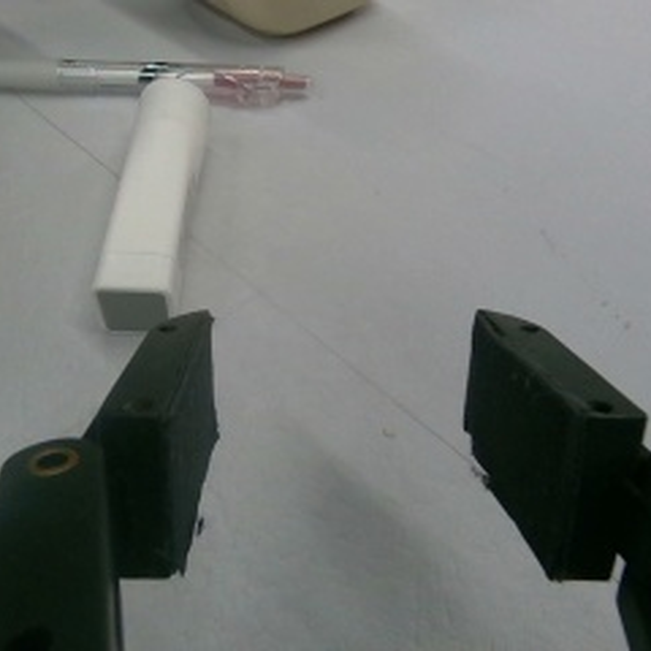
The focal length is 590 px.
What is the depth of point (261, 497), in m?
0.13
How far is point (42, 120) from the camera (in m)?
0.21
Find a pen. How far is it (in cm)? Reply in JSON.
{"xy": [248, 85], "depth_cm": 23.0}
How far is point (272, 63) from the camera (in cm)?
24.8
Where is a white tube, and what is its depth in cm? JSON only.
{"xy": [136, 278], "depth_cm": 14.5}
